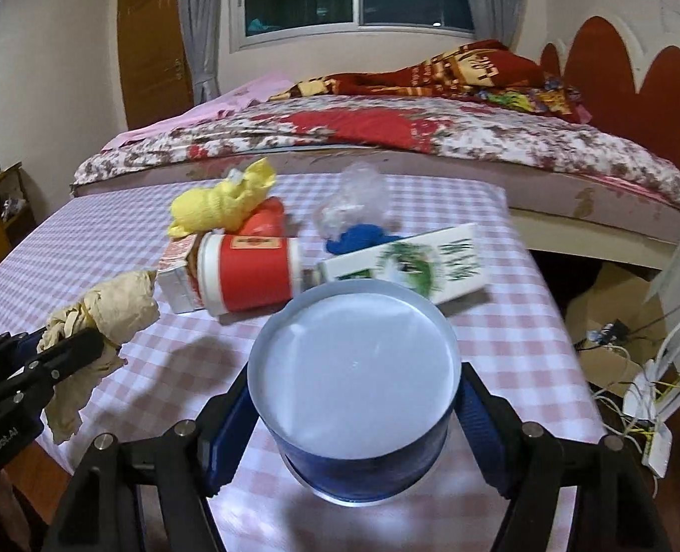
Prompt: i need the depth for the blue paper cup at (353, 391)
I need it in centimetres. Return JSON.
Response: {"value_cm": 8.8}

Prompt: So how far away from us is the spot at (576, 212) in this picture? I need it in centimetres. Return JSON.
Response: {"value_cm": 51.7}

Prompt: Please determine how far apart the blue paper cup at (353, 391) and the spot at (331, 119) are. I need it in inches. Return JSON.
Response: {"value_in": 23.9}

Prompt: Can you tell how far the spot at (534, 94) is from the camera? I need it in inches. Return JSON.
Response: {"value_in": 36.4}

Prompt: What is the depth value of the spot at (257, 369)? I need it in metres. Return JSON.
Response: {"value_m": 0.094}

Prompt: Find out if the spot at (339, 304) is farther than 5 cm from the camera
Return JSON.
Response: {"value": true}

